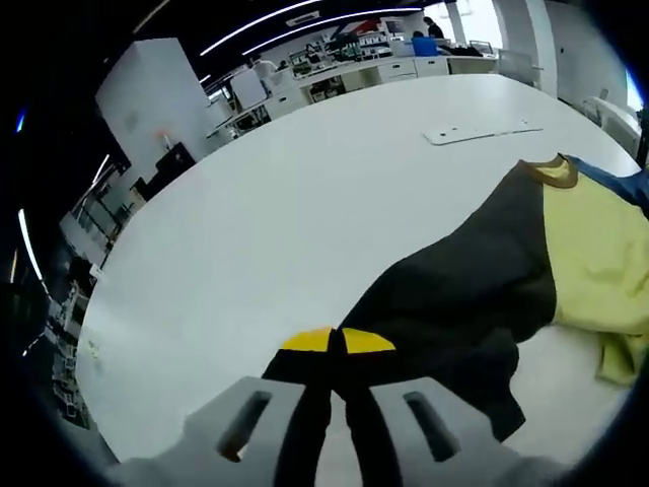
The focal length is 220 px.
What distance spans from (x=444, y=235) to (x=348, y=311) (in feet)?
0.378

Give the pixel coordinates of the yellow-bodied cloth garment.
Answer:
(598,254)

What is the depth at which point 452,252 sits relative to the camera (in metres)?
0.165

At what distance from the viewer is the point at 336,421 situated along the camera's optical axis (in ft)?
0.373

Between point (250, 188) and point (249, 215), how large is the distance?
0.097 meters

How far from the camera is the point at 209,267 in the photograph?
10.85 inches

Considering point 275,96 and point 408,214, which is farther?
point 275,96

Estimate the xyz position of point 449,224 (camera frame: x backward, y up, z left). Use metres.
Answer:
(-0.192, 0.015, -0.116)

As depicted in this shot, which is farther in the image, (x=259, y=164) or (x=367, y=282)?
(x=259, y=164)

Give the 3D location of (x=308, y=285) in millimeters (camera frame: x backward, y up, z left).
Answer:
(-203, -45, 24)

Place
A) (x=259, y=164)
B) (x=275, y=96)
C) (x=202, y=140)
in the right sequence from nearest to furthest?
(x=259, y=164) < (x=275, y=96) < (x=202, y=140)

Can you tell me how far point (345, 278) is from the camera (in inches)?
7.68

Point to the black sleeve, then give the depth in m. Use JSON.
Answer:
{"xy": [456, 294], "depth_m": 0.140}

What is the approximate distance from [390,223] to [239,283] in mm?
186

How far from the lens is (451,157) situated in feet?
0.847

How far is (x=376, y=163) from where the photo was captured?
301 mm

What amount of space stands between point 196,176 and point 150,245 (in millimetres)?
355

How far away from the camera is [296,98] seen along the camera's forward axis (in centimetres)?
170.3

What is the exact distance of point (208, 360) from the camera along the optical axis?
17.6cm

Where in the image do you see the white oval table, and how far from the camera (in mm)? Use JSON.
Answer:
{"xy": [304, 193], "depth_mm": 310}
